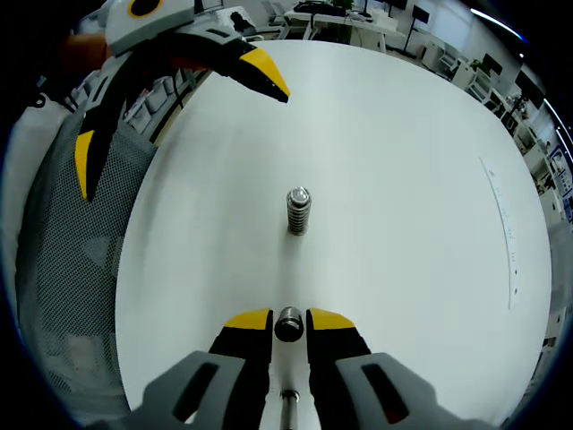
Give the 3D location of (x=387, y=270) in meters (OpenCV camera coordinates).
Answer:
(0.089, 0.045, 0.152)

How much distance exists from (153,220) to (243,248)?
117 mm

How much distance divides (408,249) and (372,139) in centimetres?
14.3

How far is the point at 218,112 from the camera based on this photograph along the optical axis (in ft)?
0.78

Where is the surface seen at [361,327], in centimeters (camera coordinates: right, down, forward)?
(6.1, 9.0, 13.5)

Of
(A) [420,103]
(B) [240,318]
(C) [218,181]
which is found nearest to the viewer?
(B) [240,318]

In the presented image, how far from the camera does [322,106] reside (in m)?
0.23

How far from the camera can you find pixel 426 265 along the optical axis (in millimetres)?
152

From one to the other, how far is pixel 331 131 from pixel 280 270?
0.18 m

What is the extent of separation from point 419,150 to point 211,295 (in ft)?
1.01

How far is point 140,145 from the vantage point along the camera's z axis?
196 millimetres

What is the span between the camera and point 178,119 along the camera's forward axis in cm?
23.9

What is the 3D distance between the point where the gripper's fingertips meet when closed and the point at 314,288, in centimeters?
2.9

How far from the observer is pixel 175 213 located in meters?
0.18

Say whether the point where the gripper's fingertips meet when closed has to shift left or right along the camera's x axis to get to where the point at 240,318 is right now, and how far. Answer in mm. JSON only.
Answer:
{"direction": "left", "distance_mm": 30}

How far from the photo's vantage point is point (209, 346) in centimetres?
12.9

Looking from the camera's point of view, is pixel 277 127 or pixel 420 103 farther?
pixel 420 103

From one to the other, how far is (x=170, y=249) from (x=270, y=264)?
0.344 feet

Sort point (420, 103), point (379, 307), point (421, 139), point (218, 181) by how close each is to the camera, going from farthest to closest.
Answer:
1. point (420, 103)
2. point (421, 139)
3. point (218, 181)
4. point (379, 307)

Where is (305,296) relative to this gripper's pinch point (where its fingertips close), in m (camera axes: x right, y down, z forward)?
(0.009, 0.000, 0.022)

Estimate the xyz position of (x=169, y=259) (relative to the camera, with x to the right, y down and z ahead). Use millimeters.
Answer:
(-120, 37, 158)

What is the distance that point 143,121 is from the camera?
1.07 m

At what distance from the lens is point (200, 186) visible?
18.7 cm

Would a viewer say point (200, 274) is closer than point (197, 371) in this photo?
No

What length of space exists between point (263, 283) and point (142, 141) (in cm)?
26.8

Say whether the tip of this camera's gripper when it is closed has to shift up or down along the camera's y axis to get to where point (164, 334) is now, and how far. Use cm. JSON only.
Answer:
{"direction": "down", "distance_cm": 4.9}

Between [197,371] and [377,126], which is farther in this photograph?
[377,126]
